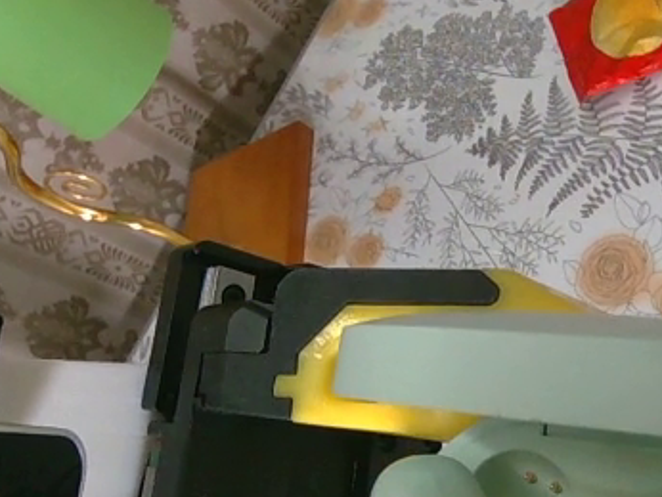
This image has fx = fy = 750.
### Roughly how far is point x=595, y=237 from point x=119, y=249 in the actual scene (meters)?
0.444 m.

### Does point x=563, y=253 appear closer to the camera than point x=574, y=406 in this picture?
No.

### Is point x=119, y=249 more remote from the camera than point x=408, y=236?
Yes.

